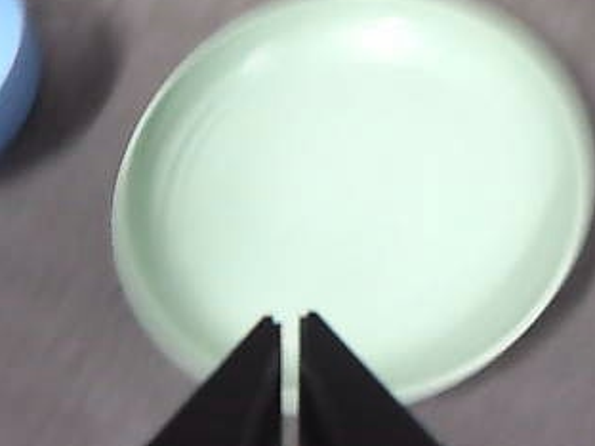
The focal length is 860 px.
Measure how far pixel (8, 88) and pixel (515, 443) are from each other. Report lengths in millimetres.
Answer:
about 262 millimetres
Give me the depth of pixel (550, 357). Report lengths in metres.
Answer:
about 0.334 metres
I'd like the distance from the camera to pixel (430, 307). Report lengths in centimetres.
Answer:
about 34.8 centimetres
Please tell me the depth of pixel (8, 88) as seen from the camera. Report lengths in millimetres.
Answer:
about 389 millimetres
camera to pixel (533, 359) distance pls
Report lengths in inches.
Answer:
about 13.2 inches
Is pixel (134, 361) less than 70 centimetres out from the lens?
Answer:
yes
